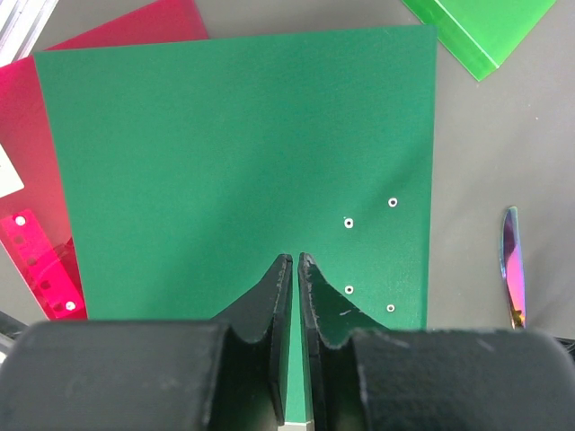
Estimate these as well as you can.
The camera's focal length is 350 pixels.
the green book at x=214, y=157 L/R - left
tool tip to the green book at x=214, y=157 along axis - 5 in
